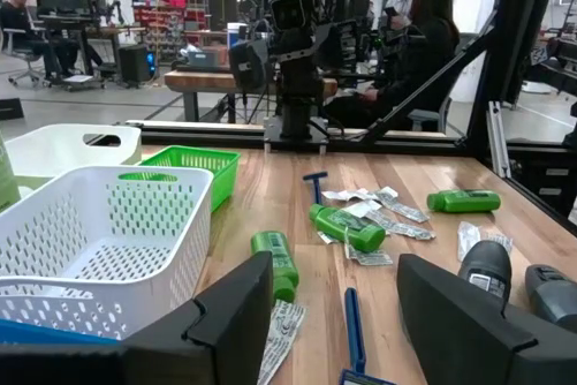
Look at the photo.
Question for the scene: gripper goes 18 cm ahead in its facing direction — is the green Pert bottle at (332, 220) still beyond it?
Answer:
Yes
